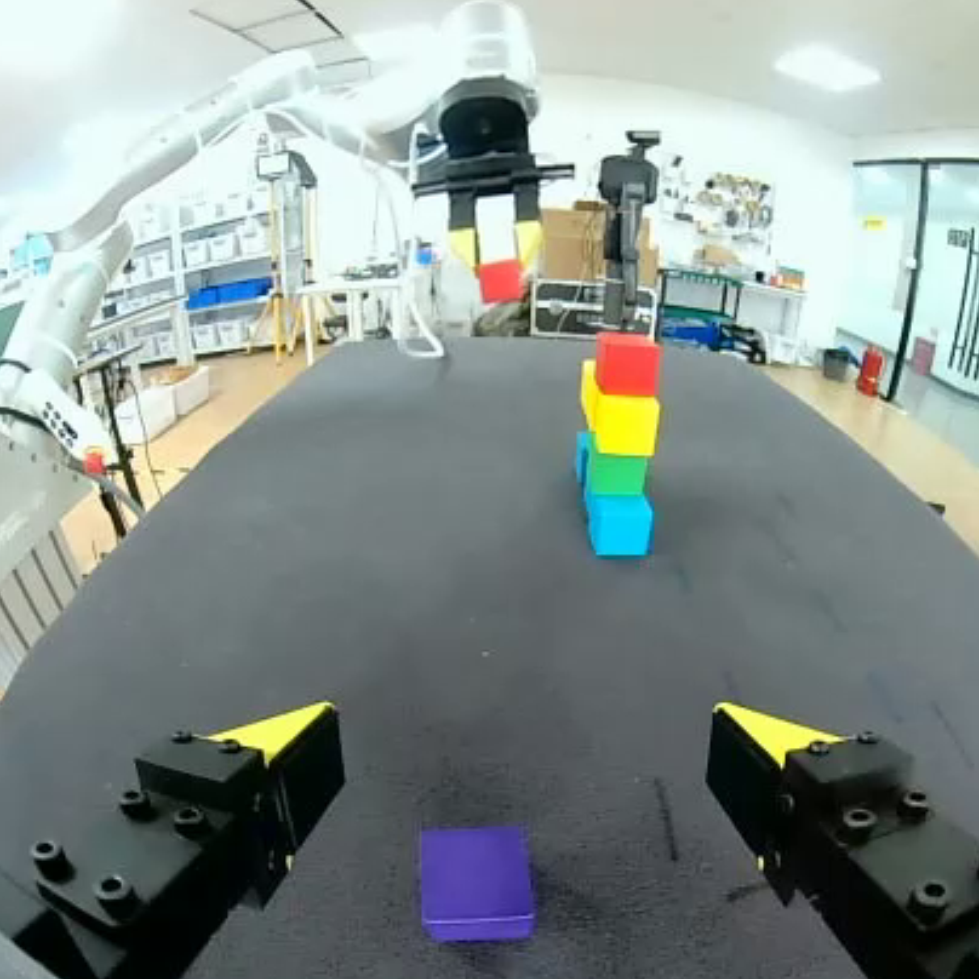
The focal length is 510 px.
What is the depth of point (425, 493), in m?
0.353
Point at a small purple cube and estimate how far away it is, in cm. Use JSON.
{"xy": [476, 888], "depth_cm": 11.2}
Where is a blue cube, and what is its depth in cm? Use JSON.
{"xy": [616, 514], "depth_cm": 28.6}
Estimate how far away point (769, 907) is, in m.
0.127
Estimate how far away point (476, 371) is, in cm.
61.3
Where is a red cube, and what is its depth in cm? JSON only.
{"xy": [628, 357], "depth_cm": 26.3}
